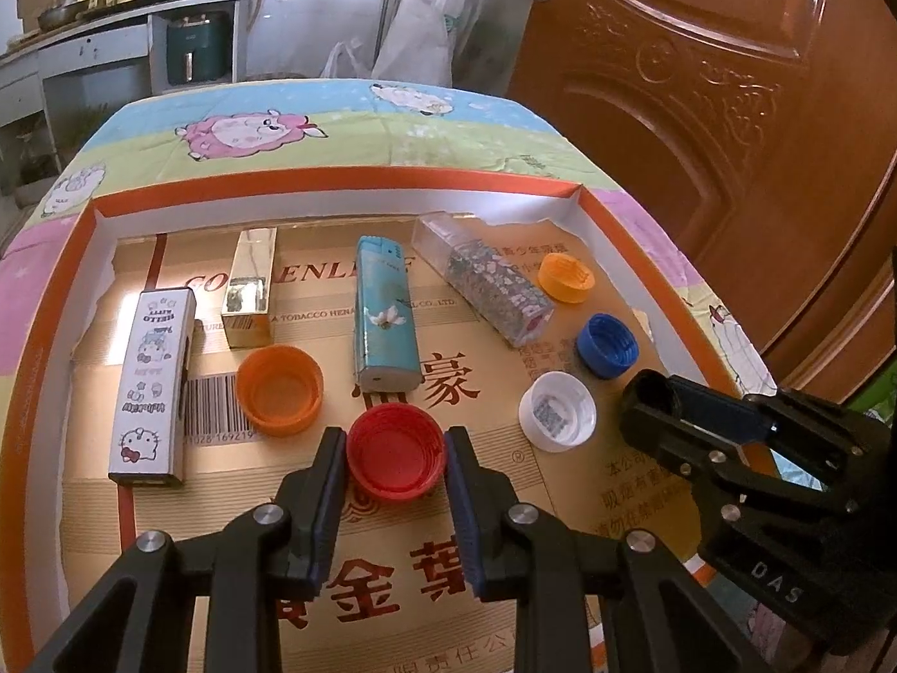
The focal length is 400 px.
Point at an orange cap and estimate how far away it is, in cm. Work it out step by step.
Pixel: (278, 379)
Endpoints: (279, 344), (279, 436)
Span in the image = 436 - 344 = 92 px
Actual span ≈ 3.1 cm
Depth = focal length · actual span / span in the image = 400 · 3.1 / 92 = 13.5 cm
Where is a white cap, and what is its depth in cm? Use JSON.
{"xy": [556, 408], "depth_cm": 14.8}
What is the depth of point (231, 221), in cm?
19.0
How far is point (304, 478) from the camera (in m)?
0.095
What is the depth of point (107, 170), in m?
0.229
